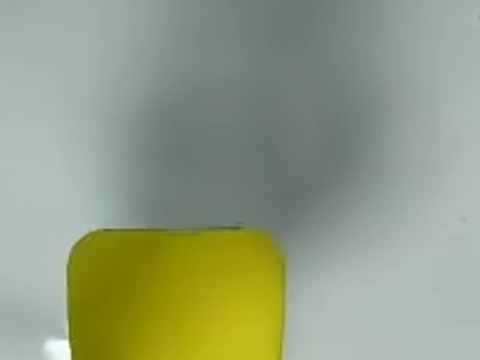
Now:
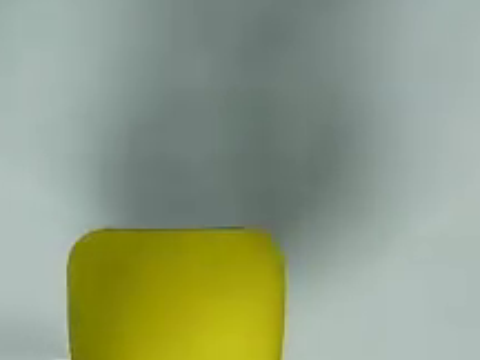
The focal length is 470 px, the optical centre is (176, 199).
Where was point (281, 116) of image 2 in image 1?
[218, 123]
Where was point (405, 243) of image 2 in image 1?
[344, 256]
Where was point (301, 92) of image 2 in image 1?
[240, 99]
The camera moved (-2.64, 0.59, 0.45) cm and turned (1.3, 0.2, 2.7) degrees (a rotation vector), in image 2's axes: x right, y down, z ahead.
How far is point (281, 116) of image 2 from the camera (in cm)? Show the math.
Same point in image 1: (218, 123)
Lens distortion: small
With the camera's turn undone = (218, 123) rotated by (-1.3, -0.2, -2.7) degrees = (213, 132)
Disparity in x = 213 - 281 = -68 px
Pixels from centre = 213 - 176 = 37 px
Depth = (focal length * move right - pixels from centre * move ahead) / disparity = (470 * (-2.64) - 37 * 0.45) / (-68) = (-1240.8 - 16.65) / (-68) = -1257.45 / (-68) = 18.5 cm
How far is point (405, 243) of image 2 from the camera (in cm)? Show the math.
Same point in image 1: (344, 256)
Lens distortion: too large to triangulate
Depth by eye: about 18.1 cm
